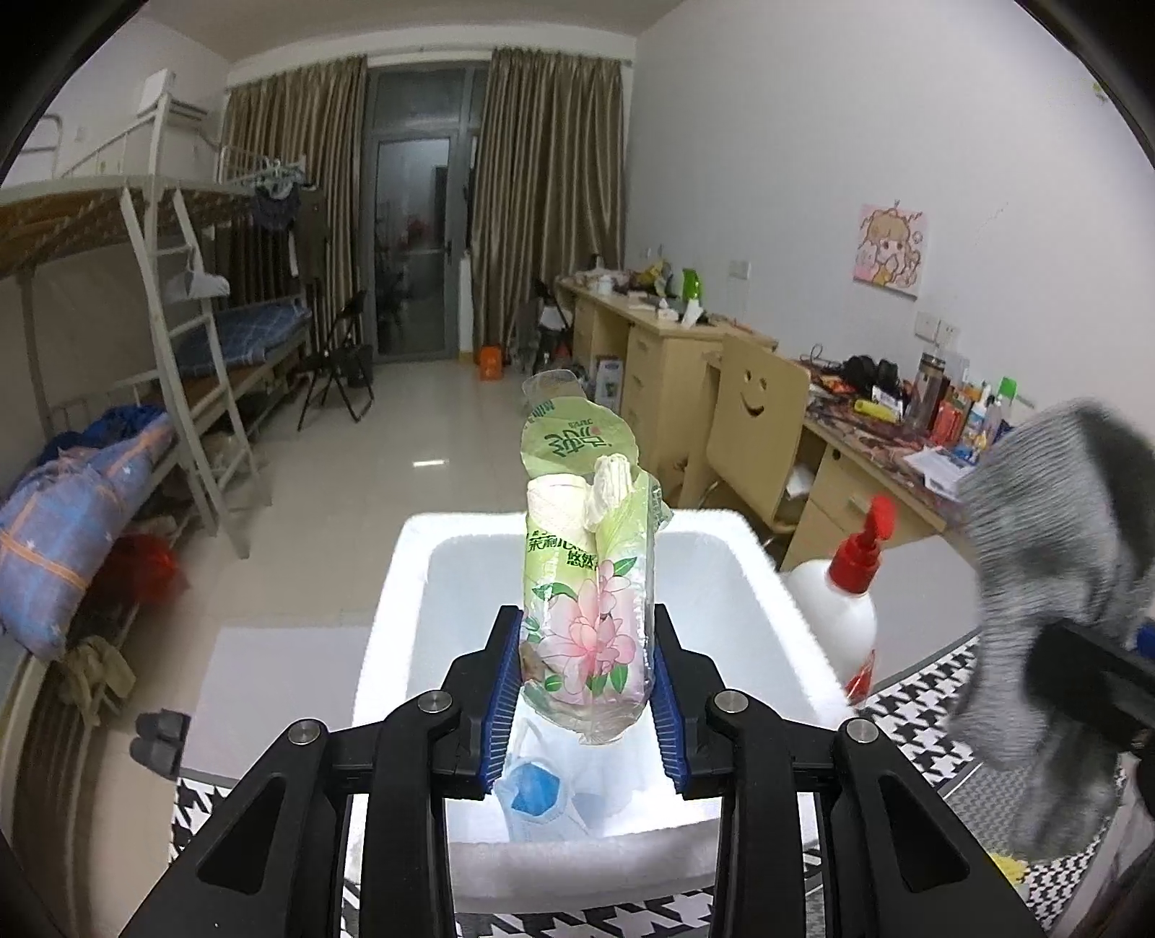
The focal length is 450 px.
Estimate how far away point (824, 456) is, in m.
0.880
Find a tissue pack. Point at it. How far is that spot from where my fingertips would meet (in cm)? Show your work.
Where the fingertips would meet: pixel (580, 617), depth ≈ 13.1 cm
Tissue pack: pixel (587, 578), depth ≈ 10.8 cm
Ahead = object depth - fingertip depth = 10.8 - 13.1 = -2.3 cm
Right of the fingertips ≈ 0.2 cm
Down from the fingertips ≈ -1.6 cm
Straight-line distance = sqrt(ahead^2 + right^2 + down^2) = sqrt((-2.3)^2 + 0.2^2 + (-1.6)^2) = 2.8 cm
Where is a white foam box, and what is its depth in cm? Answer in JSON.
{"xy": [403, 578], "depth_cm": 17.4}
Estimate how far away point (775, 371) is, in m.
0.944
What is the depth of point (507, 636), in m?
0.100
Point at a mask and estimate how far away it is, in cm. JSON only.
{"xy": [534, 789], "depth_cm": 15.5}
